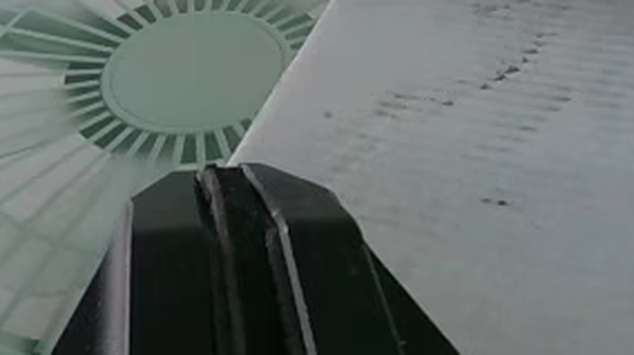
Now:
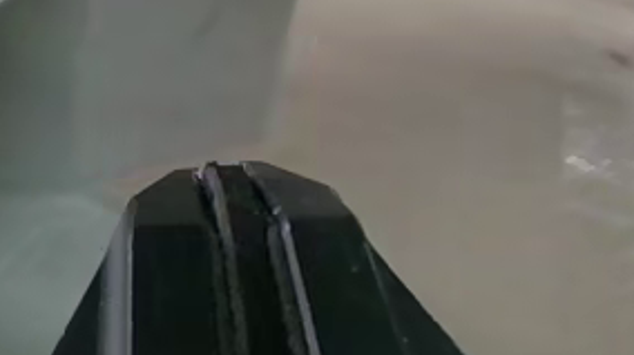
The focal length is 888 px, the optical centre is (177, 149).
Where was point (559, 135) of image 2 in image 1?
out of view
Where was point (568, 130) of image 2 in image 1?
out of view
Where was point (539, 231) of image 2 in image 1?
out of view
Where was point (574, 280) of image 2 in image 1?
out of view
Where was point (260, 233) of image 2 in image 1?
on the gripper
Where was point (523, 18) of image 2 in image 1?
out of view
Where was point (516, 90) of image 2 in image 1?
out of view
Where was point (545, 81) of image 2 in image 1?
out of view
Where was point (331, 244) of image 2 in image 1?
on the gripper
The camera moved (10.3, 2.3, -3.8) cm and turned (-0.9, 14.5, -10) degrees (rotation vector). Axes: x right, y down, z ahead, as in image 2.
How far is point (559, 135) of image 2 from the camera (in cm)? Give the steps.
Same point in image 1: out of view, so can't triangulate
Depth ≈ 32.2 cm
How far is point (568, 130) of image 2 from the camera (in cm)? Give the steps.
Same point in image 1: out of view, so can't triangulate
Depth ≈ 32.5 cm
